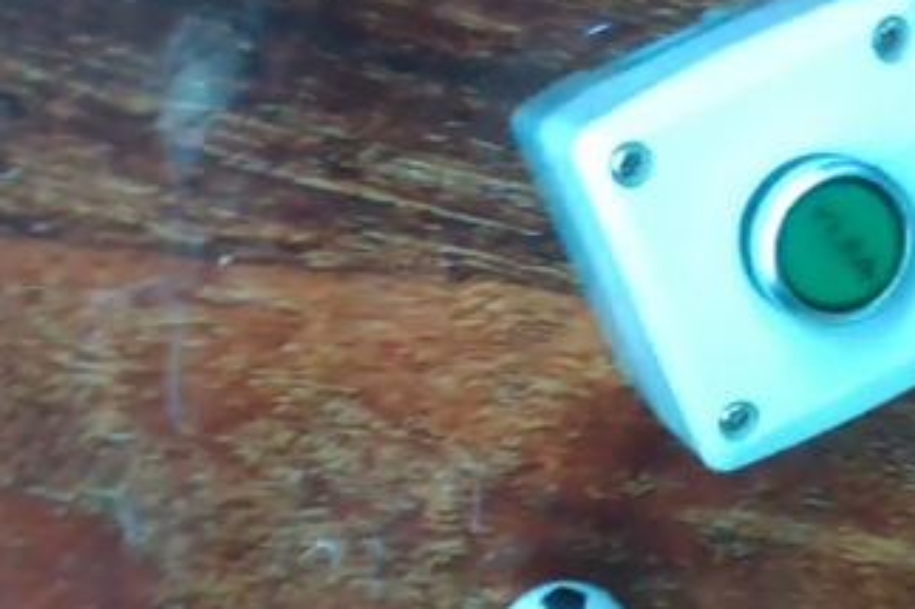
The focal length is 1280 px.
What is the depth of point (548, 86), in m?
0.288
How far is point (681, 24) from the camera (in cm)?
29.2
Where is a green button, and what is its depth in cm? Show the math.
Location: (842, 242)
Opposite edges: (792, 293), (888, 197)
Apparent span = sqrt((888 - 792)^2 + (293 - 197)^2) = 136 px
True span: about 2.3 cm
Distance from the camera = focal length * true span / apparent span = 1280 * 2.3 / 136 = 21.6 cm
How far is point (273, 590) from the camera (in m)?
0.301
